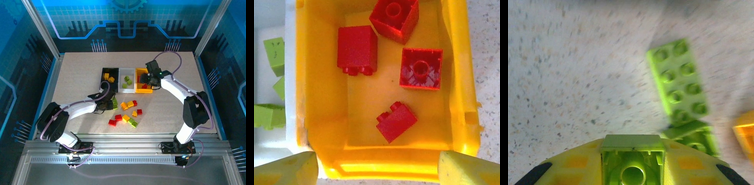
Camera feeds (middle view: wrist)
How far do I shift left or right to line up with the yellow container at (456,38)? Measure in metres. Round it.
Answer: Right 0.05 m
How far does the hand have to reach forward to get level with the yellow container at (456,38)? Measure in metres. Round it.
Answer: Approx. 0.06 m
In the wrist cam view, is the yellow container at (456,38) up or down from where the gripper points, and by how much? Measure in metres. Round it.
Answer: Up 0.04 m
